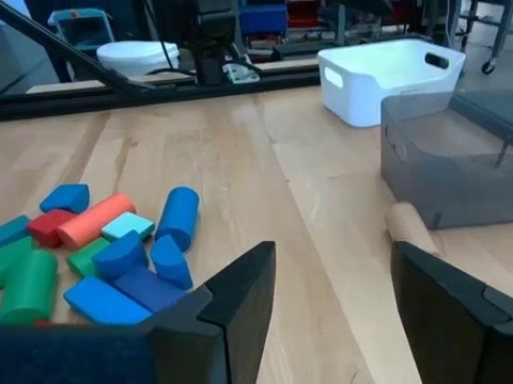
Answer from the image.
Camera's-eye view: which sideways move, right or left, would carry the gripper clear of the light blue block near (128, 222)? Answer: right
With x increasing to the right across the image, is the x-coordinate of the red block near (43, 227) less than that of the light blue block near (128, 222)? Answer: yes
Pushing the red block near (43, 227) leftward: does that bring it nearer the image centre? Answer: no
